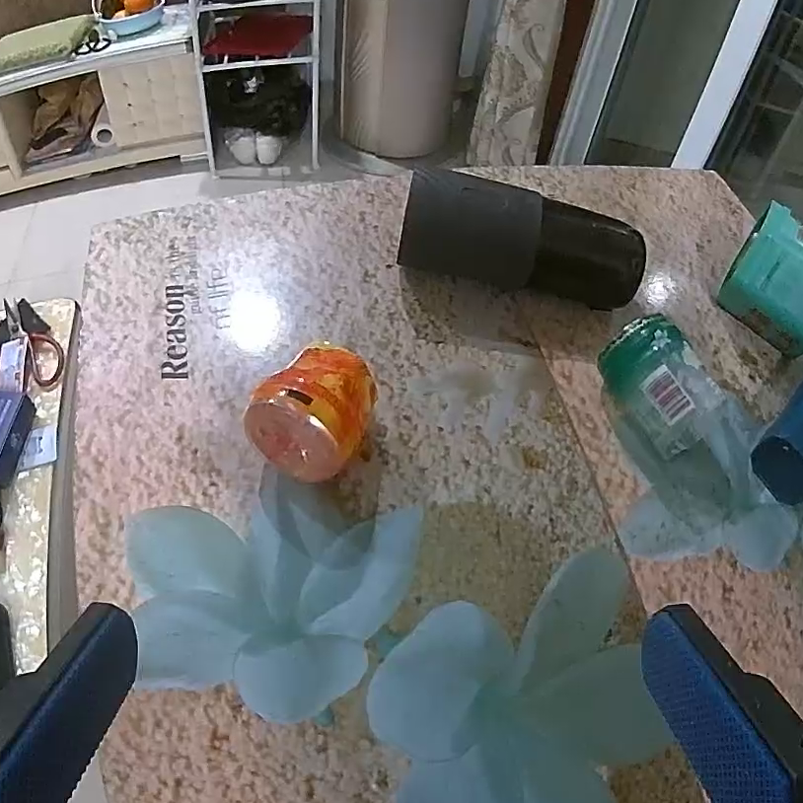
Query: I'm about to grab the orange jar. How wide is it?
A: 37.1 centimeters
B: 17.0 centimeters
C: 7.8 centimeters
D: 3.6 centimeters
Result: C
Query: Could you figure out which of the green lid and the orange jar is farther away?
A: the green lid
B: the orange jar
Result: A
